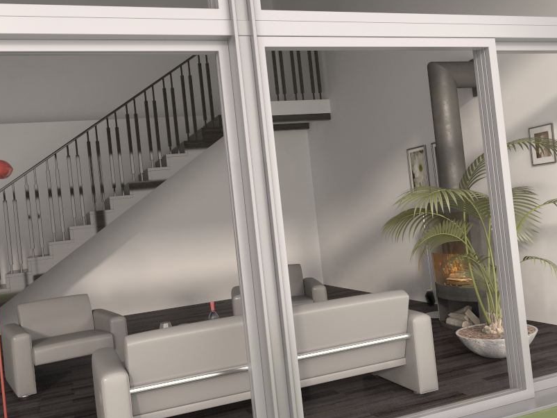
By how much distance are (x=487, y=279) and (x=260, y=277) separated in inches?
96.5

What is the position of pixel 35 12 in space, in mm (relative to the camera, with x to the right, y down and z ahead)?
(-1109, -893, 2823)

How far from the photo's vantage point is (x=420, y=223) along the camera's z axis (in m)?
7.57

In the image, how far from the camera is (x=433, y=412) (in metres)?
3.47

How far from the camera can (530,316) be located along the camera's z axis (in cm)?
592

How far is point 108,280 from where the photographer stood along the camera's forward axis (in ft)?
30.8

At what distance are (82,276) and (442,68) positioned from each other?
611cm

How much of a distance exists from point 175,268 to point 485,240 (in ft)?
17.9

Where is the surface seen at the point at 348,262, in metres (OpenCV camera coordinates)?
(1.09, 0.83, 9.57)

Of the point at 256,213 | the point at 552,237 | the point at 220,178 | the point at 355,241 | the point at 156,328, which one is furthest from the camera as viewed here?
the point at 220,178

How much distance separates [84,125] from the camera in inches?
369

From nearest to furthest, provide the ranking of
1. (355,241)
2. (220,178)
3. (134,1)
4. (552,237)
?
(552,237) → (355,241) → (220,178) → (134,1)

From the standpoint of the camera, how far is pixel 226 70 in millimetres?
3206

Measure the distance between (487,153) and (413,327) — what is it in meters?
1.21

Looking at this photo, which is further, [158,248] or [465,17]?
[158,248]

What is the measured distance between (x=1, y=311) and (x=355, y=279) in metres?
5.16

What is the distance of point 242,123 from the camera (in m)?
3.12

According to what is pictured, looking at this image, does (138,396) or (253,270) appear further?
(138,396)

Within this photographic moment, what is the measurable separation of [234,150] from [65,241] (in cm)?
574

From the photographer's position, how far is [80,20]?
2887 millimetres

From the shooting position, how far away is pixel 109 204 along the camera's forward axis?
848 centimetres

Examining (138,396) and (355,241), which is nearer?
(138,396)

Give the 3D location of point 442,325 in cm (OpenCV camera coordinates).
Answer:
(164, 117, 611)
